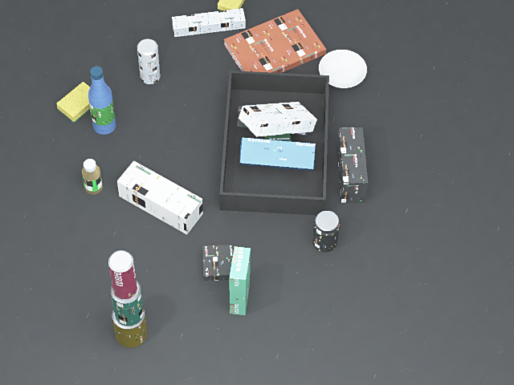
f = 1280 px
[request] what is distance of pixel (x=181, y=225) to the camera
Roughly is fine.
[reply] Looks like 3.1 metres.
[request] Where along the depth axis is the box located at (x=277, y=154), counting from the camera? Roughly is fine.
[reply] Maybe 3.2 metres.
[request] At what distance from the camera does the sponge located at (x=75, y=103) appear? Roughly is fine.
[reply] Around 3.3 metres.
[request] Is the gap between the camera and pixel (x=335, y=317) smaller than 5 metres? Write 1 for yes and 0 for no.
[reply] 1
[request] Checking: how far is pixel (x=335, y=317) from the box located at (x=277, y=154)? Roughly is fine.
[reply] Close to 0.4 metres.
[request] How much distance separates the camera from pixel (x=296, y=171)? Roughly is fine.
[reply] 3.3 metres or so.
